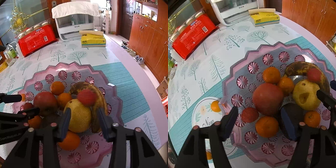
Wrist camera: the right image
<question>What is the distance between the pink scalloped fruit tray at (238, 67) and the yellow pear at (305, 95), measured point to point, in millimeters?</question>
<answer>Approximately 152 mm.</answer>
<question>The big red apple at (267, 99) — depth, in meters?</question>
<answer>It's about 0.136 m away.</answer>
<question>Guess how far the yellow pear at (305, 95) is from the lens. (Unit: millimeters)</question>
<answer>I'd say 129 mm.</answer>
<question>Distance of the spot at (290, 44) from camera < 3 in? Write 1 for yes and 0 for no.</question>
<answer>0</answer>
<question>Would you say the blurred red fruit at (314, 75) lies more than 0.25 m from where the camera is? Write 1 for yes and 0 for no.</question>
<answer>0</answer>
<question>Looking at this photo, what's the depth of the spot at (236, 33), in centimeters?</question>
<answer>32.3 cm or so.</answer>
